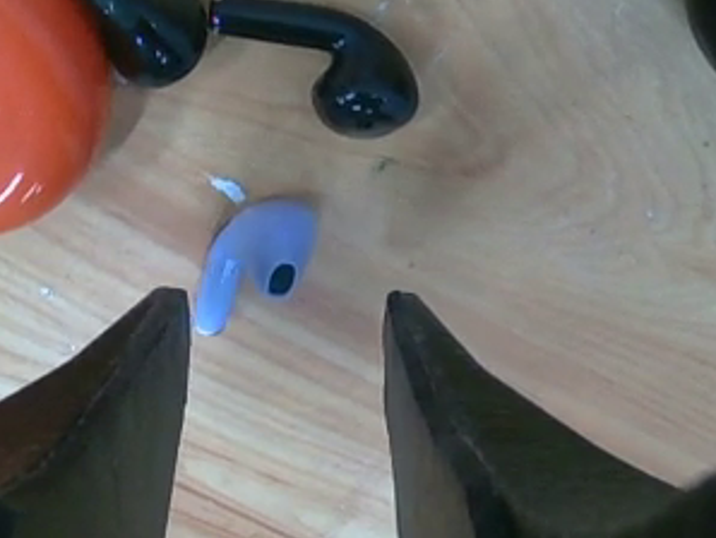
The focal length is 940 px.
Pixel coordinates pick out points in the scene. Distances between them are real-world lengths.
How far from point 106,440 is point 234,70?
2.60 inches

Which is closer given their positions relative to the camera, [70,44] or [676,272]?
[70,44]

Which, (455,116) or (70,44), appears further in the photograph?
(455,116)

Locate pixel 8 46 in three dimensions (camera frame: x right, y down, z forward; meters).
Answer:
(-0.045, -0.029, 0.117)

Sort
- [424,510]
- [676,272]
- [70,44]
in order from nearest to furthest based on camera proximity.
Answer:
[424,510]
[70,44]
[676,272]

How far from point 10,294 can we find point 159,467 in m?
0.06

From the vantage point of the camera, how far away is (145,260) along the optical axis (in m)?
0.16

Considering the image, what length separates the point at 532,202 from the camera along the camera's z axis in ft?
0.51

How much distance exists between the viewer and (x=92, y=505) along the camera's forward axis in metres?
0.09

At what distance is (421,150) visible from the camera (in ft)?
0.49

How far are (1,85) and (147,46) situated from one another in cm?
2.0

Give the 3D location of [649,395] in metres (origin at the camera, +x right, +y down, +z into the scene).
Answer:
(0.056, 0.024, 0.183)

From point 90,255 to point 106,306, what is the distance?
11 millimetres

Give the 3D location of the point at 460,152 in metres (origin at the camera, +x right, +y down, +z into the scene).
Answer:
(0.016, -0.019, 0.149)

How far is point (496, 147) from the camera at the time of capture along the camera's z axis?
14.9 centimetres

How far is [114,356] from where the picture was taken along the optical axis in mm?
114

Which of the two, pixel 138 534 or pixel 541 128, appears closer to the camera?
pixel 138 534

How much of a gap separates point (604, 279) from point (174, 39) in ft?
0.28

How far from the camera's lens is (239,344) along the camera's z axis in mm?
174

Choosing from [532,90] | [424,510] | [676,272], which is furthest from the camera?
[676,272]

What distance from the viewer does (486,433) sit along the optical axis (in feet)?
0.30

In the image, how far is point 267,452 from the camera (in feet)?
0.63

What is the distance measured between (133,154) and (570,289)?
0.259ft
